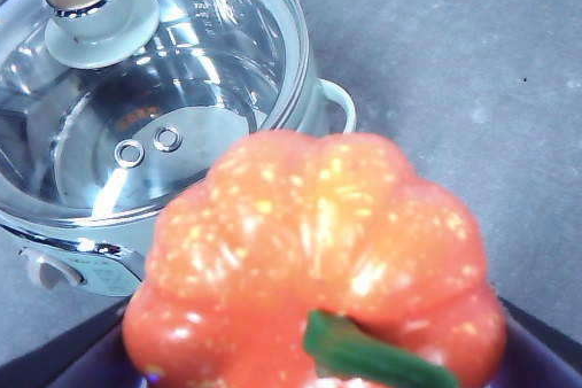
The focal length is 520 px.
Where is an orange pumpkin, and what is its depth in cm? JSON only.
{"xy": [318, 239], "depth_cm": 9.5}
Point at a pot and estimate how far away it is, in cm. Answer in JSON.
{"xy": [66, 258], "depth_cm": 31.2}
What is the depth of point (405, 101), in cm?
47.1
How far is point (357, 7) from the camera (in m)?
0.536
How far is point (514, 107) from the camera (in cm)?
45.4
